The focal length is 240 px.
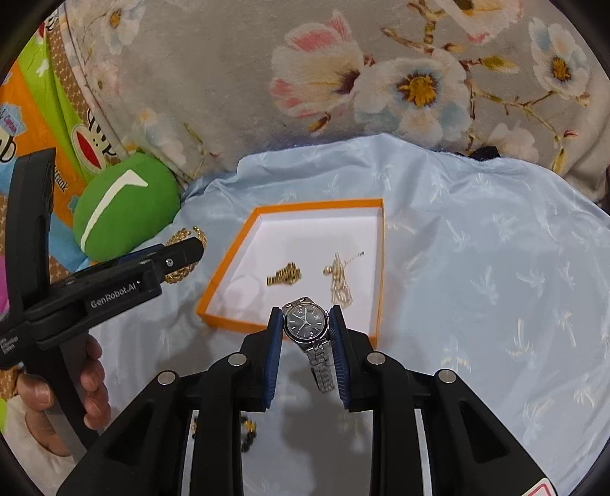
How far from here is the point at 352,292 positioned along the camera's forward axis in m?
0.259

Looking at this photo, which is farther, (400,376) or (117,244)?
(117,244)

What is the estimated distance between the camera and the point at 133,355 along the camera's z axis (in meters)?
0.255

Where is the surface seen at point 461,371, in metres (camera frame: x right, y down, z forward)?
(0.141, 0.104, 0.163)

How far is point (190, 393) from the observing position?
0.205ft

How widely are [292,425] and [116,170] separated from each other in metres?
0.731

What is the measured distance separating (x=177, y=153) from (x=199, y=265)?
0.348 m

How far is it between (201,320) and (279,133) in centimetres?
37.7

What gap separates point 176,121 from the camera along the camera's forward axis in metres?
0.418

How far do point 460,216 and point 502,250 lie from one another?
0.254 ft

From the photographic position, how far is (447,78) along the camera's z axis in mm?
244

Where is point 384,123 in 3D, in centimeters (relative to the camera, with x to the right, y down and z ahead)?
(14.0, -23.9, 36.2)

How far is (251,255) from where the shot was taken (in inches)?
13.58

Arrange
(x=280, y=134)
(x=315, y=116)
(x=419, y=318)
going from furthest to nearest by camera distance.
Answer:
(x=280, y=134)
(x=315, y=116)
(x=419, y=318)

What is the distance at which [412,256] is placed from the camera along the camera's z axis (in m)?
0.261

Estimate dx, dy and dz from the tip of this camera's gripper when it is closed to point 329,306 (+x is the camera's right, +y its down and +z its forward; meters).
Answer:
(0.024, 0.018, 0.124)

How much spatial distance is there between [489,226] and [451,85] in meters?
0.236

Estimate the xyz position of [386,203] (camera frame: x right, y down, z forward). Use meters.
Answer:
(0.119, -0.079, 0.332)

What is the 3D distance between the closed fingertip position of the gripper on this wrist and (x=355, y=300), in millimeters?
133

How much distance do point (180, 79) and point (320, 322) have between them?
51.6 centimetres

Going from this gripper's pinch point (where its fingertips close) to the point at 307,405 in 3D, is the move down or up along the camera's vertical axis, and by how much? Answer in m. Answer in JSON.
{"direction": "down", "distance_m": 0.096}

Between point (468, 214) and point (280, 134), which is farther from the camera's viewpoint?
point (280, 134)

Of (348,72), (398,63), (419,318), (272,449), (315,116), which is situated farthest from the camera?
(315,116)

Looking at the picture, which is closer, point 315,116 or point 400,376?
point 400,376

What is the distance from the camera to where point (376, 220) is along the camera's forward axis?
32.9 centimetres

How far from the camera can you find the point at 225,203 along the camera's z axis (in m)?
0.457

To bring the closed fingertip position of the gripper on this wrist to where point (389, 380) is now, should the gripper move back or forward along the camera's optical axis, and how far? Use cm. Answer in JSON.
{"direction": "back", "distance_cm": 6.2}
